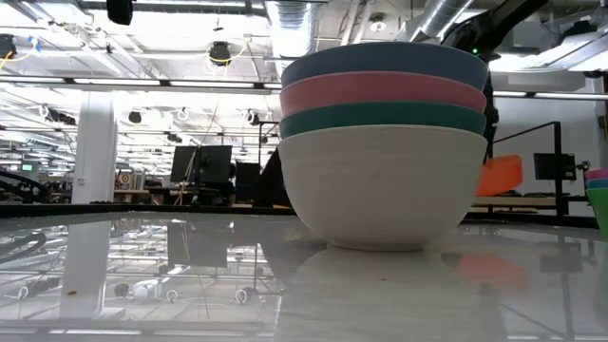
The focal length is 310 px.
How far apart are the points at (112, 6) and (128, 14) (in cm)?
2.0
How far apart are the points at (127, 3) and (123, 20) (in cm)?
2.4
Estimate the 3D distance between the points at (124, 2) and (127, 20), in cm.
2.3
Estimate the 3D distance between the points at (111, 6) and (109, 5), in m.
0.003
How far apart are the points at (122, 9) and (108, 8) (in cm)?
1.8
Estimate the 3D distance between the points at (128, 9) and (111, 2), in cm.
2.0
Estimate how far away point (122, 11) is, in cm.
42.0
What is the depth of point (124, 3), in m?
0.415
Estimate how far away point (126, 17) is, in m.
0.426
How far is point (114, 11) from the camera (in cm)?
41.7
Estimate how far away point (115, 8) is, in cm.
41.5
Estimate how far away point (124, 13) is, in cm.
42.2
